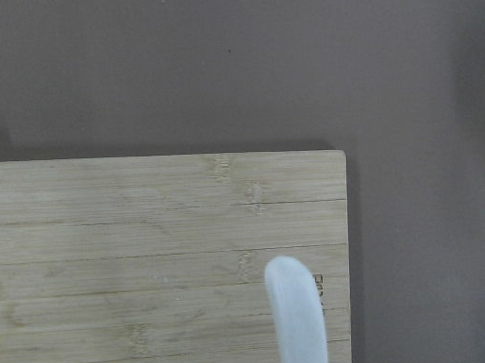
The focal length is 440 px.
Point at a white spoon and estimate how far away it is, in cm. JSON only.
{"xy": [289, 280], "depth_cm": 15.4}
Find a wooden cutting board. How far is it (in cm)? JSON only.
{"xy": [119, 266], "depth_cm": 28.2}
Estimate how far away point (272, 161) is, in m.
0.29
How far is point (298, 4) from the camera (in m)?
0.30
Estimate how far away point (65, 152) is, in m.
0.29
